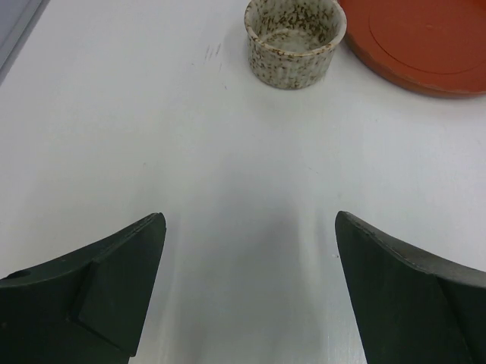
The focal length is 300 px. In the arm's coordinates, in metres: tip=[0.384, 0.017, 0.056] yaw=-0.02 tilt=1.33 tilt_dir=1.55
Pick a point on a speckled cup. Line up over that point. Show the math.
Speckled cup: at (294, 34)
Spot straight below the gripper: (248, 242)
Gap right in the image ≈ 0.038 m
Gap up in the image ≈ 0.174 m
Image right, in the arm's axes = (cos(yaw), sin(yaw)) = (cos(-0.02), sin(-0.02)) = (1.000, -0.020)
Image up, in the arm's axes = (-sin(yaw), cos(yaw)) = (0.020, 1.000)
Move = gap right × image right + gap up × image up = 0.038 × (1.000, -0.020) + 0.174 × (0.020, 1.000) = (0.041, 0.173) m
Target = tip + move = (0.384, 0.017) + (0.041, 0.173) = (0.425, 0.190) m
Length of the move = √(0.041² + 0.173²) = 0.178 m
Lined up before the move (within 0.02 m)? 0.178 ≥ 0.02, so no
